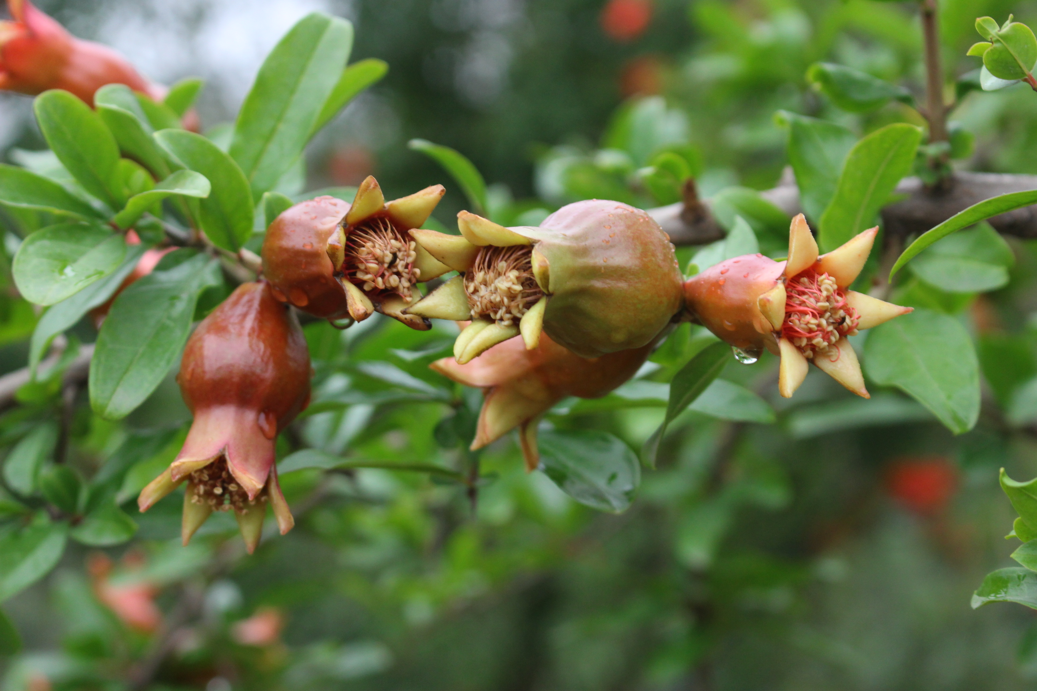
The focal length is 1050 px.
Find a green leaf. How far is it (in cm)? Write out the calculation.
Location: (288, 97)
Edges: (253, 195), (332, 16)
Size in the image = √((332 − 253)² + (195 − 16)²) = 196 px
Physical size ≈ 4.8 cm
Depth = focal length × physical size / size in the image = 1050 × 4.8 / 196 = 25.7 cm
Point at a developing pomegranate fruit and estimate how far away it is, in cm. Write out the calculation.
Location: (237, 412)
Edges: (185, 543), (263, 282)
Size in the image = √((263 − 185)² + (543 − 282)²) = 272 px
Physical size ≈ 5.4 cm
Depth = focal length × physical size / size in the image = 1050 × 5.4 / 272 = 20.8 cm
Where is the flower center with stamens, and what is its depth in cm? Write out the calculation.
Location: (816, 313)
Edges: (805, 270), (829, 356)
Size in the image = √((829 − 805)² + (356 − 270)²) = 89 px
Physical size ≈ 1.6 cm
Depth = focal length × physical size / size in the image = 1050 × 1.6 / 89 = 18.9 cm
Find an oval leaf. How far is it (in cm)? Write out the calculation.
Location: (928, 365)
Edges: (880, 324), (978, 410)
Size in the image = √((978 − 880)² + (410 − 324)²) = 130 px
Physical size ≈ 3.0 cm
Depth = focal length × physical size / size in the image = 1050 × 3.0 / 130 = 24.2 cm
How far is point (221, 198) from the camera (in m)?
0.233
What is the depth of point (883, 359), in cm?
24.3
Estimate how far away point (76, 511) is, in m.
0.276
